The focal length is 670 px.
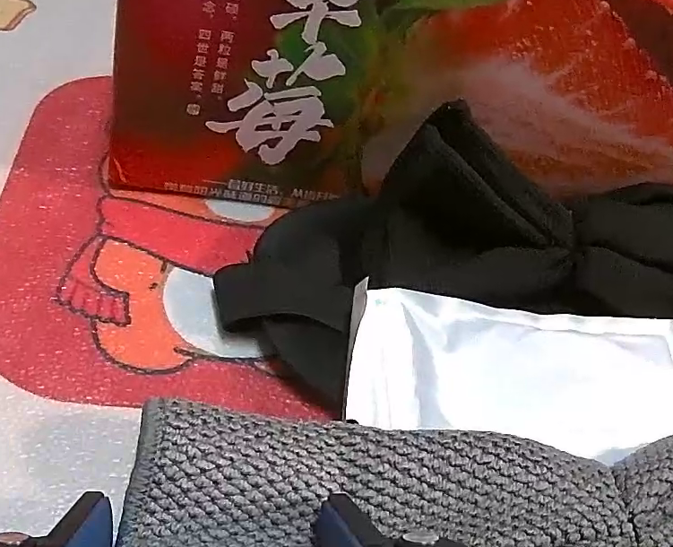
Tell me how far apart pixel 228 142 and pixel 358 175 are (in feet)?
0.163

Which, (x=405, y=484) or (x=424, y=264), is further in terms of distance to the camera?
(x=424, y=264)

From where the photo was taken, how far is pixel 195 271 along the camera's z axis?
0.746ft

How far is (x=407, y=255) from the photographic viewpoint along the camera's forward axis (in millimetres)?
225

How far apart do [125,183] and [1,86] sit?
0.309 feet

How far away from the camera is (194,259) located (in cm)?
23.1

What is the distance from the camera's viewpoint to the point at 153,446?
143mm

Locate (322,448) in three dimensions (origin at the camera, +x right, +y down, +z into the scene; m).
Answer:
(-0.003, 0.041, 0.154)

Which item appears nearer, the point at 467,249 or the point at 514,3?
the point at 514,3

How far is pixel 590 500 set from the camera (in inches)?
6.35

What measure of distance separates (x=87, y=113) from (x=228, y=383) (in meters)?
0.148

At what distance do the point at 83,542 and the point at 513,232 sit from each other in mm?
175

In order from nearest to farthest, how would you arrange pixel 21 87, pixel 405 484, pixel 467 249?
1. pixel 405 484
2. pixel 467 249
3. pixel 21 87

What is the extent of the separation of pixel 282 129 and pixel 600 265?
0.125 metres

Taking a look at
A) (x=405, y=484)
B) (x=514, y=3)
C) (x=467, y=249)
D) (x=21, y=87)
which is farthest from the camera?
(x=21, y=87)

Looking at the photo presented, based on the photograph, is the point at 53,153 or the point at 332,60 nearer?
the point at 332,60

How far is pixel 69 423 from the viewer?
0.174 meters

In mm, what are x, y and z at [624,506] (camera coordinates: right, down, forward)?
(81, 59, 163)

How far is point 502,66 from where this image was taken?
22.0cm

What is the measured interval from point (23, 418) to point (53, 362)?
0.84 inches

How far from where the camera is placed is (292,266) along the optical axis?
0.724 ft

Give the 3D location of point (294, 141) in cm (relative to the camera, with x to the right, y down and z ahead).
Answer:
(-1.4, -4.7, 23.7)

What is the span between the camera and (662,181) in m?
0.261
